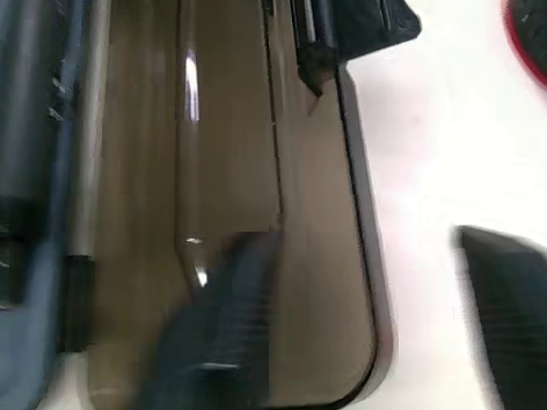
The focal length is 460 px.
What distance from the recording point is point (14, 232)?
0.432ft

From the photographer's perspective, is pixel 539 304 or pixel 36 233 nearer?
pixel 539 304

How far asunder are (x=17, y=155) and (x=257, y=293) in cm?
10.1

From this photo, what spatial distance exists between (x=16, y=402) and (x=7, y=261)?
3.7cm

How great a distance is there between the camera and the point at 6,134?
140 millimetres

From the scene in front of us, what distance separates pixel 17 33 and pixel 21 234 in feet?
0.225

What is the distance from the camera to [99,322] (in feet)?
0.435

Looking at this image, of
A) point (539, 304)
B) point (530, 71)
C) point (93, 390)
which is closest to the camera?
point (539, 304)

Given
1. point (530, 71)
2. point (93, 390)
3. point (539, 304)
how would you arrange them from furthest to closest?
point (530, 71)
point (93, 390)
point (539, 304)

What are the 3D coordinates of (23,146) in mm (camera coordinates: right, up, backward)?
(-75, 18, -141)

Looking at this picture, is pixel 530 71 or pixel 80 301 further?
pixel 530 71

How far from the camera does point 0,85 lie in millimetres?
145

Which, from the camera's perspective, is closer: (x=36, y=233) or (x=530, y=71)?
(x=36, y=233)

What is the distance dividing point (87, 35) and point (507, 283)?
15.7 cm

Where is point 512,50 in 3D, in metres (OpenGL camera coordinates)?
(0.203, 0.132, -0.376)

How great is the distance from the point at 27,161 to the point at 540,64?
0.369m

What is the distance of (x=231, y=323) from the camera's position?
0.067 m

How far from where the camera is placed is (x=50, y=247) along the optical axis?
0.132 metres

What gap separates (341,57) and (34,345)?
0.123m

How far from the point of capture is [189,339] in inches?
2.55

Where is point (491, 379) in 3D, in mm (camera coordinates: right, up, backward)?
(39, -31, -78)

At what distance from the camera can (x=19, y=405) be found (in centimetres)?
11.7

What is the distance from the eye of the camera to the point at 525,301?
0.069 meters
